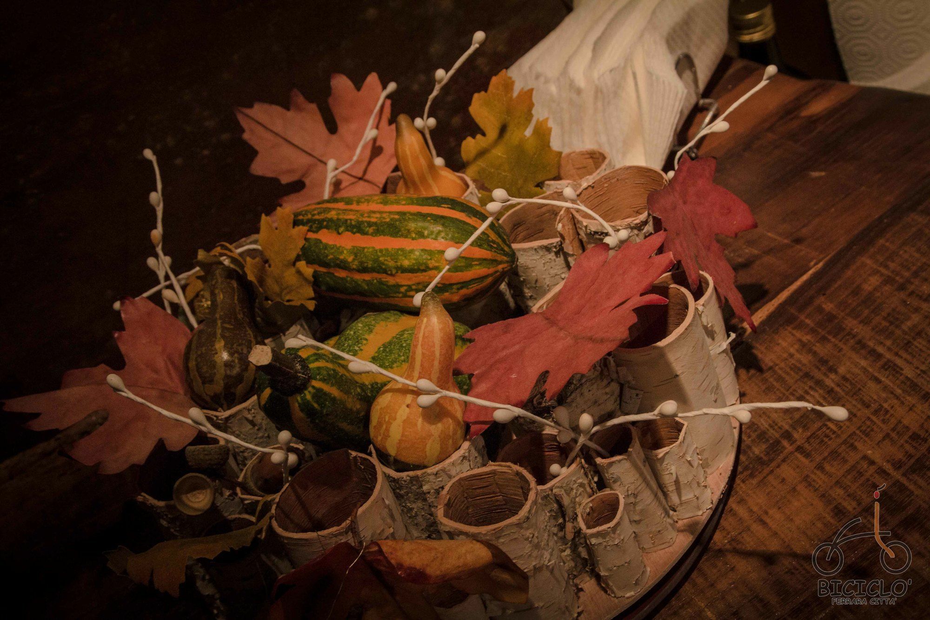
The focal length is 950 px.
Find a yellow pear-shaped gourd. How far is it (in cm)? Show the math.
Position in the image: (401, 408)
Opposite edges: (405, 469), (441, 302)
Span in pixels = √((441 - 405)² + (469 - 302)²) = 171 px
Physical span ≈ 9.8 cm
Depth = focal length × physical span / span in pixels = 950 × 9.8 / 171 = 54.4 cm
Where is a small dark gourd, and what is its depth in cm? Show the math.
Position in the image: (223, 343)
Opposite edges: (217, 410), (229, 268)
Span in pixels = √((229 - 217)² + (410 - 268)²) = 143 px
Physical span ≈ 9.4 cm
Depth = focal length × physical span / span in pixels = 950 × 9.4 / 143 = 62.4 cm
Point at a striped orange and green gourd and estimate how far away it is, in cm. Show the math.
Position in the image: (400, 248)
Opposite edges: (305, 242), (513, 257)
Span in pixels = √((513 - 305)² + (257 - 242)²) = 209 px
Physical span ≈ 14.1 cm
Depth = focal length × physical span / span in pixels = 950 × 14.1 / 209 = 64.1 cm
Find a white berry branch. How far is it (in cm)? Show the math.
Position in the image: (435, 392)
Opposite edges: (287, 342), (605, 453)
Span in pixels = √((605 - 287)² + (453 - 342)²) = 337 px
Physical span ≈ 16.8 cm
Depth = focal length × physical span / span in pixels = 950 × 16.8 / 337 = 47.4 cm
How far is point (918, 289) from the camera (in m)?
0.658
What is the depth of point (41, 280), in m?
0.769
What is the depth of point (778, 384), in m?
0.649
